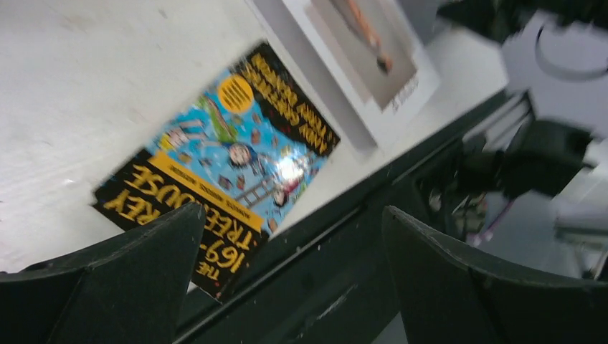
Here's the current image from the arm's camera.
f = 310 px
the white book at pixel (360,32) along-axis offset from the gripper tips	24.4 centimeters
the black-blue-yellow comic book at pixel (235,155) z distance from camera	26.7 centimeters
the white book at pixel (360,32) left-right offset from the jaws	6.4 centimeters right
required lateral move for the black-blue-yellow comic book at pixel (235,155)	Left
